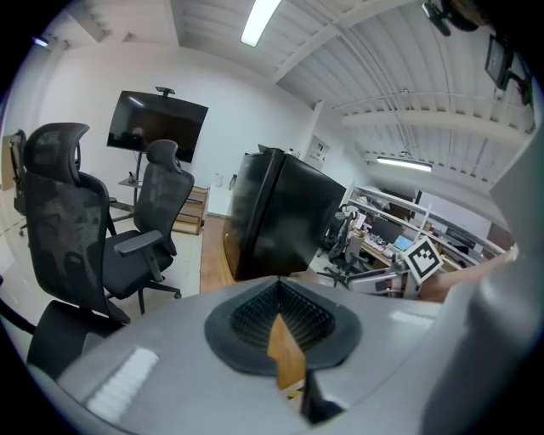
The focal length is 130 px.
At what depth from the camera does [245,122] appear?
1640 mm

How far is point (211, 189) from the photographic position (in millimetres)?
1538

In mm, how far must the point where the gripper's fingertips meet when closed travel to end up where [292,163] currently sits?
325

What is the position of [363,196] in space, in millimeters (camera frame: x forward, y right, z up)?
(3016, 2407, 505)

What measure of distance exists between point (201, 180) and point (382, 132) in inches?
137.44

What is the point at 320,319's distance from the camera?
0.06 meters

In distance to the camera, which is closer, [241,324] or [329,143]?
[241,324]

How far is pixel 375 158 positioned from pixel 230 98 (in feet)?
11.98

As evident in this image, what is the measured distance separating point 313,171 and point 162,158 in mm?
840

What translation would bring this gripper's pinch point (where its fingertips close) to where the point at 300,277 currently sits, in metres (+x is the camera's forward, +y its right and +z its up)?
(0.496, 0.128, -0.263)

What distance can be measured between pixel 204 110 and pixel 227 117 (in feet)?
1.43

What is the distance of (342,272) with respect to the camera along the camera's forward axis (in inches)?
69.72

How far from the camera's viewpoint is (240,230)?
1.464 feet

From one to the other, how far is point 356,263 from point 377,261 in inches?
65.34

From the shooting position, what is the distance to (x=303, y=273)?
64.8cm

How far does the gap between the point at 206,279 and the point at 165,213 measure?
553 millimetres

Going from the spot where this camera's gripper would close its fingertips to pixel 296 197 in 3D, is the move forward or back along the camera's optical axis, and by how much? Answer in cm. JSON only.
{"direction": "forward", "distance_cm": 30.0}

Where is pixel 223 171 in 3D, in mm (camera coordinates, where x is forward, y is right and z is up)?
(1791, -759, 665)

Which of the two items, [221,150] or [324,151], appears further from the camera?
[324,151]

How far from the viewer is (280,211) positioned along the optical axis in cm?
40.7

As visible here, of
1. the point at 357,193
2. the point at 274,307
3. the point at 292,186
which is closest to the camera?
the point at 274,307

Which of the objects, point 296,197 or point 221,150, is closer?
point 296,197

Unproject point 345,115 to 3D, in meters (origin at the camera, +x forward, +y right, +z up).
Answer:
(2.002, 1.457, 2.044)

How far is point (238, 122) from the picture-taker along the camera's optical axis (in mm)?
1604

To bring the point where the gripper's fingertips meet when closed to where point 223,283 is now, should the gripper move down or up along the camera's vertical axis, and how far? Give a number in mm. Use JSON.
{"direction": "down", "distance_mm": 195}

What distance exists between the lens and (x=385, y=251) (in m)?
1.70

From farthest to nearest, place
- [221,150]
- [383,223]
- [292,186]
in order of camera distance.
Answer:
[383,223] → [221,150] → [292,186]
